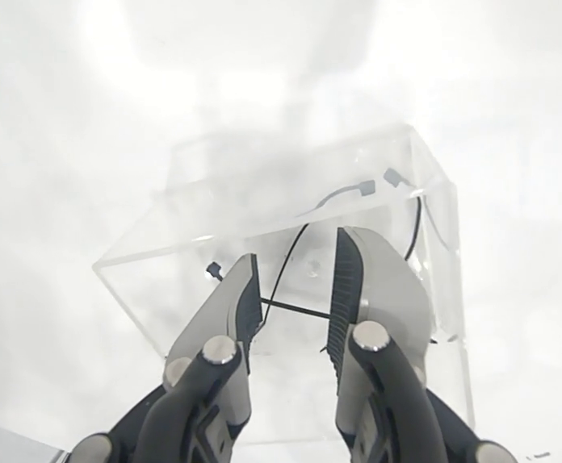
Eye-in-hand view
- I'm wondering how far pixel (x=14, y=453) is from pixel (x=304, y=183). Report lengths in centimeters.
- 225 cm
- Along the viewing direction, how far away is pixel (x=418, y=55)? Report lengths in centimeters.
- 10 cm
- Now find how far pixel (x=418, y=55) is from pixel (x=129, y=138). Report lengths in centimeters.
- 9 cm
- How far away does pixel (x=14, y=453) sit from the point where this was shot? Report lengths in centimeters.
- 166 cm
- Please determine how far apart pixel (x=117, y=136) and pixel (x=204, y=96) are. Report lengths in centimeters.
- 4 cm
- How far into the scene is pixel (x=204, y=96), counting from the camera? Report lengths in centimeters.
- 11 cm
